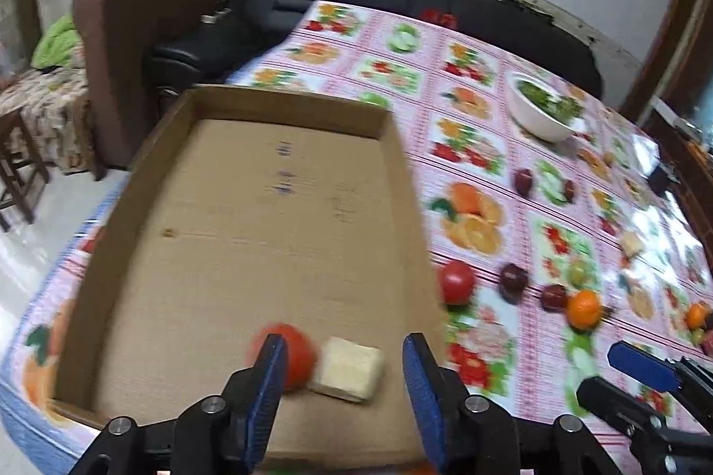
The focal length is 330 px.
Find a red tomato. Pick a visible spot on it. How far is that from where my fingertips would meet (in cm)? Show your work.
Where the fingertips would meet: pixel (344, 343), depth: about 13.1 cm
Red tomato: pixel (456, 276), depth: about 20.4 cm
Ahead = object depth - fingertip depth = 20.4 - 13.1 = 7.3 cm
Right of the fingertips: about 7.2 cm
Down from the fingertips: about -2.3 cm
Total distance = sqrt(ahead^2 + right^2 + down^2) = sqrt(7.3^2 + 7.2^2 + (-2.3)^2) = 10.5 cm
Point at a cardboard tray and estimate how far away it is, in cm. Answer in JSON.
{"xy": [258, 209], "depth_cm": 22.7}
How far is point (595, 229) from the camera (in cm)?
30.5
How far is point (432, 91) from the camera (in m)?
0.403
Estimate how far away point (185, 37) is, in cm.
95.0
